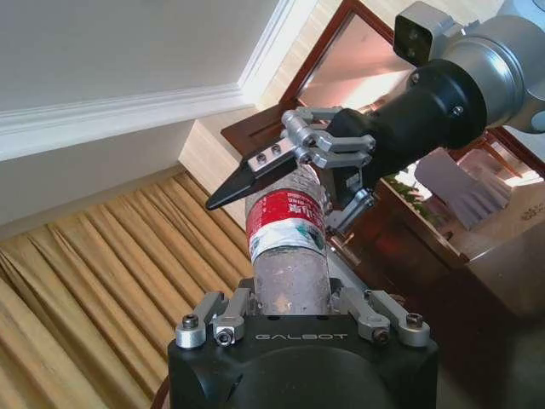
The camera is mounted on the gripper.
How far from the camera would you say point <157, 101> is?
Depth: 1.35 m.
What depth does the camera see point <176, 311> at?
It's 1.64 m away.
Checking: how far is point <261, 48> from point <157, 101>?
I'd say 0.56 m.
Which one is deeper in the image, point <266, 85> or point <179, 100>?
The more distant is point <266, 85>.
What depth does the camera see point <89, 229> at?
The depth is 1.67 m.
